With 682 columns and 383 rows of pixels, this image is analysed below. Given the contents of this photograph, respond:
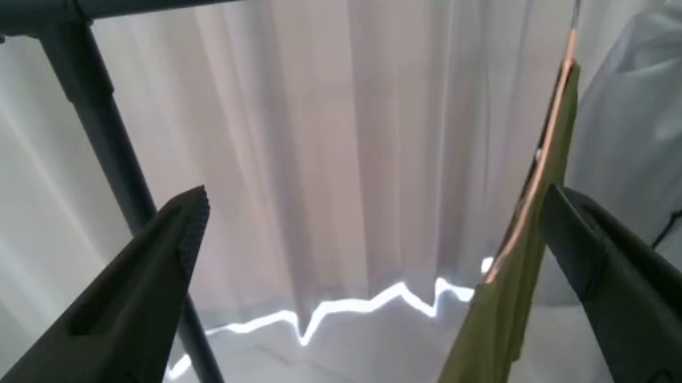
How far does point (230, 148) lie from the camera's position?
3.443 ft

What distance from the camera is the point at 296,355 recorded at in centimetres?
132.1

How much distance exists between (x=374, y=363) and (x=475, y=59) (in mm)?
894

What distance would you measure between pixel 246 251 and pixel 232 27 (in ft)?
2.002

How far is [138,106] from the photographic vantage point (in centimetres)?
93.3

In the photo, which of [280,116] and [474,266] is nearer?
[280,116]

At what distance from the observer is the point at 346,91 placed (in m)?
1.027

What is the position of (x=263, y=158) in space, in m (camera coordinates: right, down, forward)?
(-0.190, -0.082, 1.078)

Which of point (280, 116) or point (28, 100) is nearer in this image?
point (28, 100)

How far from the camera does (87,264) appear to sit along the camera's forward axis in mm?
1074

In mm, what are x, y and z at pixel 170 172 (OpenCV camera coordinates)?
(-408, -44, 1039)

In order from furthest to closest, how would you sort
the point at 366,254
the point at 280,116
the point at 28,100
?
the point at 366,254 → the point at 280,116 → the point at 28,100

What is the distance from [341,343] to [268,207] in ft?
1.681

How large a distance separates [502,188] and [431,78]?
45.2cm

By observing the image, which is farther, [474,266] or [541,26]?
[474,266]

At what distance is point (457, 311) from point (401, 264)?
0.241 meters

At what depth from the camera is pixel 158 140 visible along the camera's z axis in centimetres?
98.7

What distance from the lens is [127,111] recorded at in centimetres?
93.3

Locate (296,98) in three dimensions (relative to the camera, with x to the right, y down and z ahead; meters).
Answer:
(-0.102, -0.216, 1.020)

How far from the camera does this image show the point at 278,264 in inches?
49.75

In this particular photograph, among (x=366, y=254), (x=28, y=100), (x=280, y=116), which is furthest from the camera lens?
(x=366, y=254)

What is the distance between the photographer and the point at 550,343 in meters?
1.302

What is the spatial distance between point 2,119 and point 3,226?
28.7 cm
